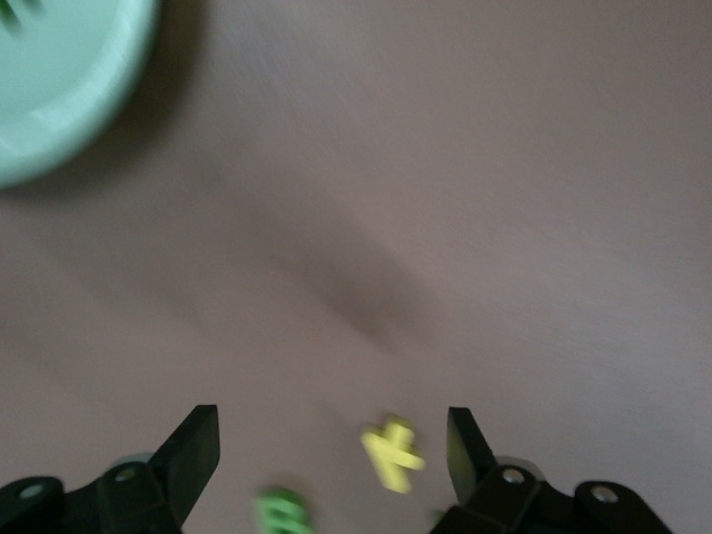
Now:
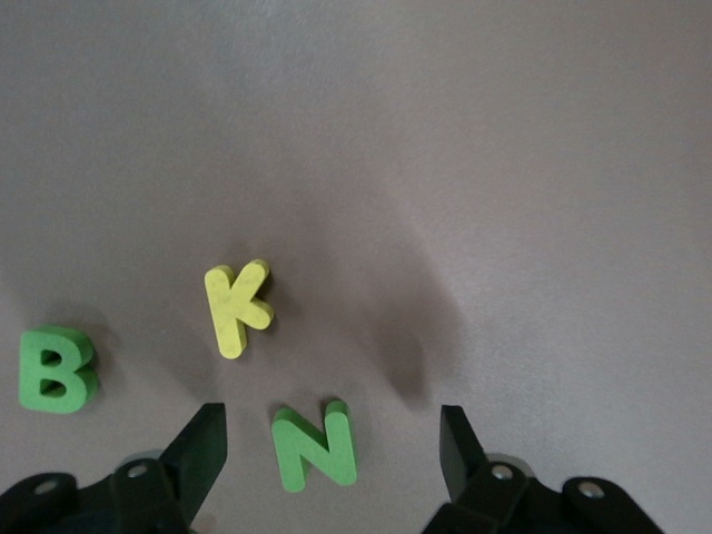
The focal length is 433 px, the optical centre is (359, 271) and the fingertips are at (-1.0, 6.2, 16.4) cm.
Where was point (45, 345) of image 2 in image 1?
[274, 507]
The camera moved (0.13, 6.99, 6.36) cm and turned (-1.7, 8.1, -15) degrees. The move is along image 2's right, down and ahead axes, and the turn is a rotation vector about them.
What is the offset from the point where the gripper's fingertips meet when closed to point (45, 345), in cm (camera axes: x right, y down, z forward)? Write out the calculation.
Same point in image 1: (274, 507)
Lens distortion: small
Without the rotation = (274, 507) rotated by (1.7, -8.1, 15) degrees = (151, 463)
Parallax in y = 463 - 345 = 118 px
Pixels from centre = 463 - 271 = 192 px
Depth = (focal length × move down - pixels from centre × move ahead) / parallax = (433 × 6.99 - 192 × 6.36) / 118 = (3026.67 - 1221.12) / 118 = 1805.55 / 118 = 15.3 cm
Right of the camera ≈ -11.3 cm
Down from the camera ≈ 2.6 cm
From the fingertips = (right, down, depth) - fingertips = (-11.3, 2.6, 15.3) - (-1.0, 6.2, 16.4) = (-10.3, -3.6, -1.1) cm
Between the fingers? no
